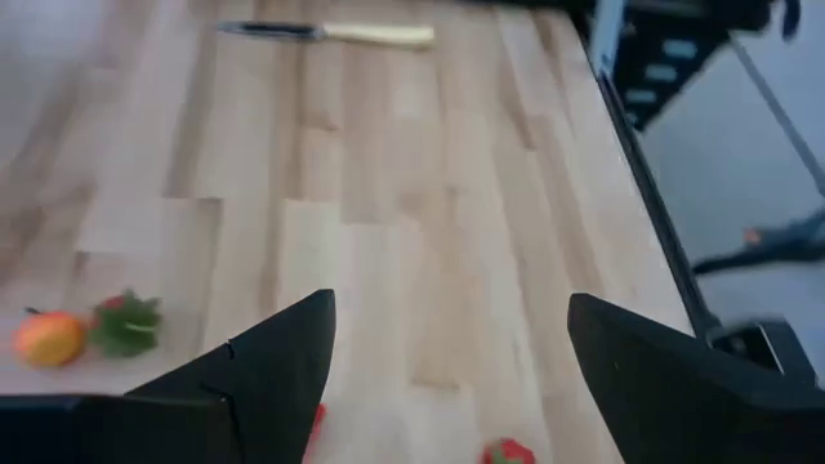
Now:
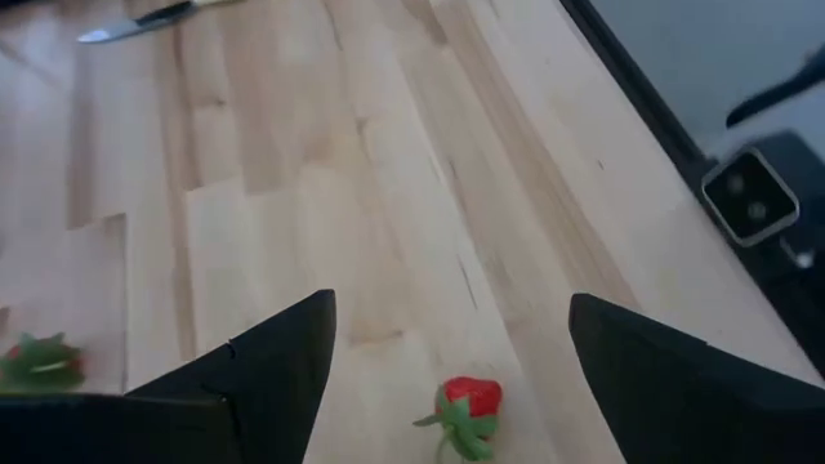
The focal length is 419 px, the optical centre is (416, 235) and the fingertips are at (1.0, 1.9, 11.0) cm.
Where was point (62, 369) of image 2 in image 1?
[147, 333]
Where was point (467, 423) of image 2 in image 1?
out of view
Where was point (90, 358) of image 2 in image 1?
[165, 330]
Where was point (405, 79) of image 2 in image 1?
[494, 168]
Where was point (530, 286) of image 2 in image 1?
[566, 374]
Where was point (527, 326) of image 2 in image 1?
[560, 404]
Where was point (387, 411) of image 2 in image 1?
[436, 455]
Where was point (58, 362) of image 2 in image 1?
[147, 326]
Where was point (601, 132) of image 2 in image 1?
[637, 264]
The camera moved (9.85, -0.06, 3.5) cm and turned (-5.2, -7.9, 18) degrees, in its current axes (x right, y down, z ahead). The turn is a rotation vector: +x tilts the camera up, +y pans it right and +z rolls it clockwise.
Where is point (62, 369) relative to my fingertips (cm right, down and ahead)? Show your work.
In image 1: (147, 333)
Lens distortion: small
With the camera's turn undone = (147, 333) rotated by (5.2, 7.9, -18) degrees = (259, 351)
Shift in x = 259 - 62 = 197 px
Pixels from centre = 259 - 416 = -157 px
Depth = (focal length * move right - pixels from centre * move ahead) / shift = (419 * 9.85 - (-157) * 3.5) / 197 = (4127.15 - (-549.5)) / 197 = 4676.65 / 197 = 23.7 cm
Right of the camera ~ -20.3 cm
Down from the camera ~ 7.7 cm
From the fingertips = (right, down, depth) - fingertips = (-20.3, 7.7, 23.7) - (1.0, 1.9, 11.0) = (-21.3, 5.8, 12.7) cm
If I closed now, would that point be between the fingertips? no
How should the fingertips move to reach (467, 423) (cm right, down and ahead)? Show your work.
In image 1: out of view, so can't triangulate
Depth by eye ~ 19.5 cm
Right of the camera = (x - centre x) * depth / focal length = (467 - 416) * 19.5 / 419 = 2.4 cm
Down from the camera = (y - centre y) * depth / focal length = (423 - 235) * 19.5 / 419 = 8.7 cm
From the fingertips = (right, down, depth) - fingertips = (2.4, 8.7, 19.5) - (1.0, 1.9, 11.0) = (1.4, 6.8, 8.5) cm
If I closed now, would that point be between the fingertips? no
